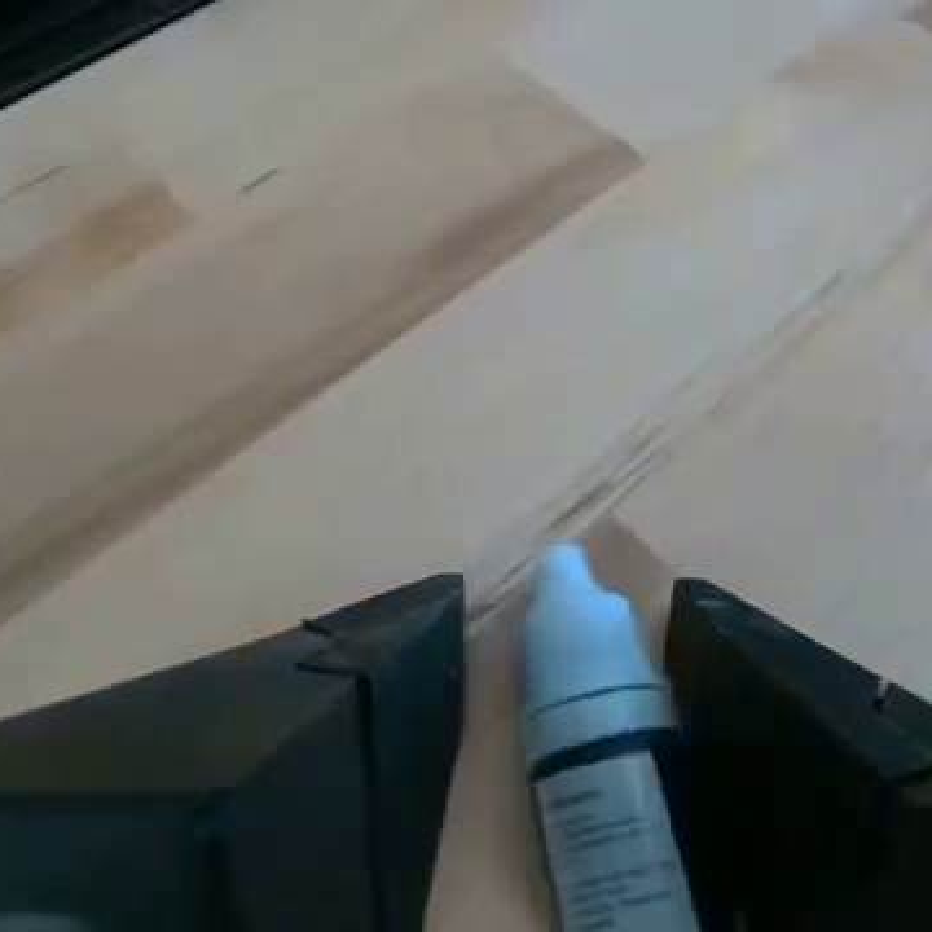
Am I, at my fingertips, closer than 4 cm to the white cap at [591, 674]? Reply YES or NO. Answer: YES
